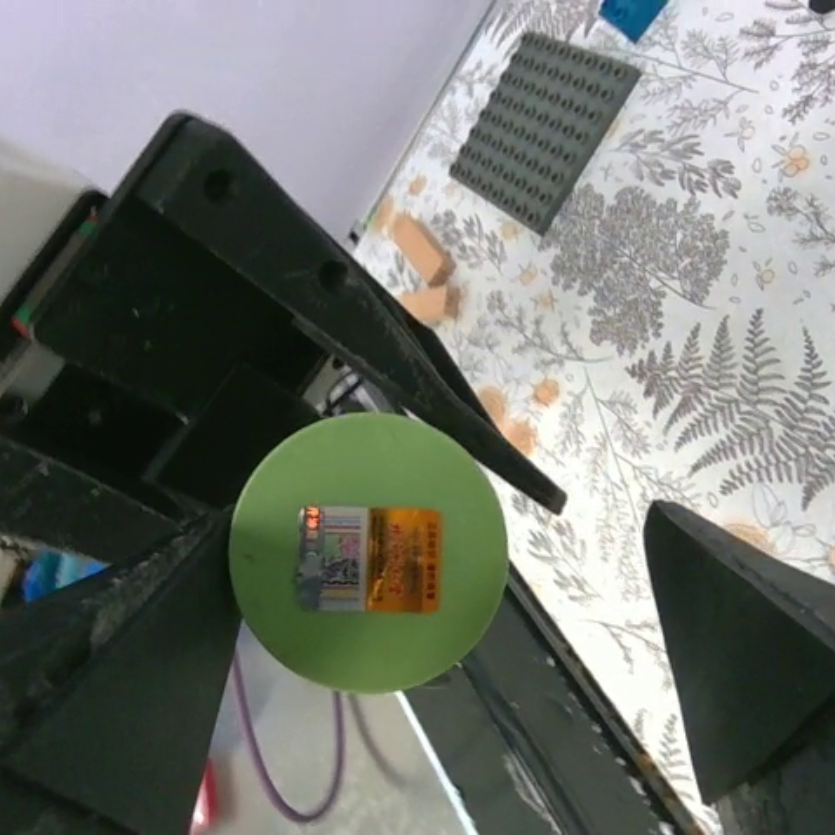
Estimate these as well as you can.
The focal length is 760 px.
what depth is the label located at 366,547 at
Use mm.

~129 mm

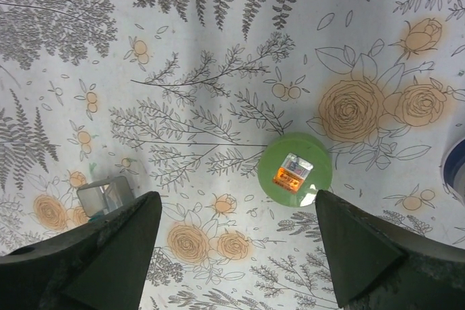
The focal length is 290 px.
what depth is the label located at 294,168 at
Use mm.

~192 mm

